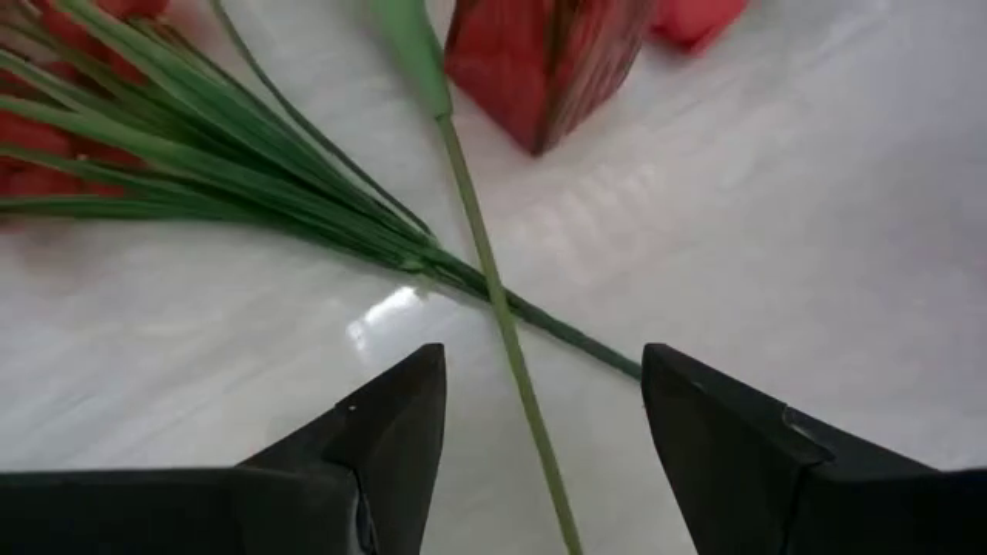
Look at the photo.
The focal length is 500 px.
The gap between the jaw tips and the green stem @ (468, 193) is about 8.9cm.
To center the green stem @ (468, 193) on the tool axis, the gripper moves 2.1cm left and 2.4cm up.
